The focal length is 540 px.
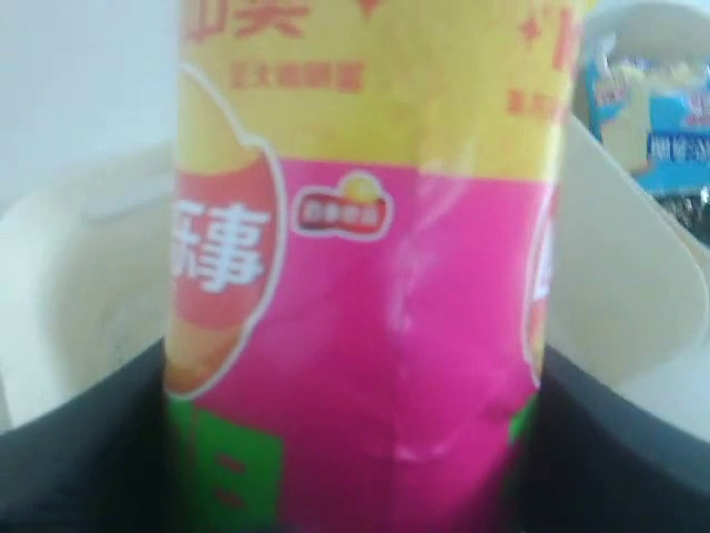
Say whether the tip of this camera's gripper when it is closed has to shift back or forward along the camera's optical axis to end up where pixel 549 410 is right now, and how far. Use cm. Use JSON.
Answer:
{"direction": "back", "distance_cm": 3.6}

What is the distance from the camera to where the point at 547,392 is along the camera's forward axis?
84 mm

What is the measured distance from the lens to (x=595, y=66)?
1.364ft

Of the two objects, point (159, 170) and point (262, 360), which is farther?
point (159, 170)

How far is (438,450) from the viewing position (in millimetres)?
68

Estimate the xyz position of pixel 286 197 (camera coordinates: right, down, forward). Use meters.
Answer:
(-0.008, -0.005, 0.067)

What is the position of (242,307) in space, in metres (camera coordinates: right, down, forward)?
(-0.014, 0.008, 0.071)

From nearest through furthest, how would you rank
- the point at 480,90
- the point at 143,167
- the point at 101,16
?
the point at 480,90, the point at 101,16, the point at 143,167

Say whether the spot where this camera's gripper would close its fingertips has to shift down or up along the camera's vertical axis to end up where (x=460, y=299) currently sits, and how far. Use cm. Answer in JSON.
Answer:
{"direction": "up", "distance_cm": 2.4}

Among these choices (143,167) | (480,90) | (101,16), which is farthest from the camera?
(143,167)

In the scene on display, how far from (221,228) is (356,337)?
0.073 feet

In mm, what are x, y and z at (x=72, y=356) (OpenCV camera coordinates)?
(-180, 74, 354)

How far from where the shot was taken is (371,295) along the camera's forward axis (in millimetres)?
67

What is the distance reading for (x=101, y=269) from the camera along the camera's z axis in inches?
15.12

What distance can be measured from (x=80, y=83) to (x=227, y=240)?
0.919 ft

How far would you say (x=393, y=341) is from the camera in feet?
0.220

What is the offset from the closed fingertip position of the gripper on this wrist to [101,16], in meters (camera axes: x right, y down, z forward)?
(-0.138, -0.154, 0.179)

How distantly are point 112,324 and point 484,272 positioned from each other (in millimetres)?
357

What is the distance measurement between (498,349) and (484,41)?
39mm

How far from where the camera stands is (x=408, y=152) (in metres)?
0.065

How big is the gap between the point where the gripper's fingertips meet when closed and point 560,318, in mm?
361

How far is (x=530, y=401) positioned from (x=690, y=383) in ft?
1.386

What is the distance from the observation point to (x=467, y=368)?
7.1 centimetres

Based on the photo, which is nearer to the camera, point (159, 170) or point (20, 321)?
point (20, 321)

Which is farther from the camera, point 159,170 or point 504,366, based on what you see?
point 159,170

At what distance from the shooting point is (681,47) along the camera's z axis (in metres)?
0.431

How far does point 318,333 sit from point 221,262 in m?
0.016
